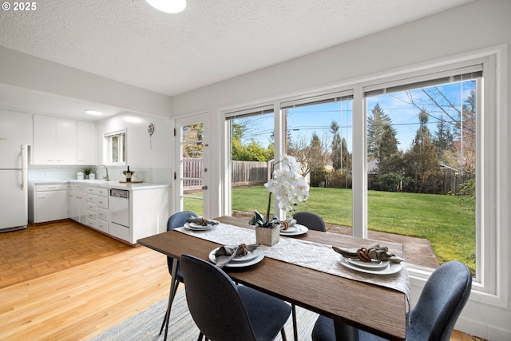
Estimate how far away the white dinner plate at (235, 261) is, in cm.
109.5
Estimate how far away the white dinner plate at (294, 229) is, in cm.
162.0
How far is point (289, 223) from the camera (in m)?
1.697
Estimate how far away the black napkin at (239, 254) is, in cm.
111.9
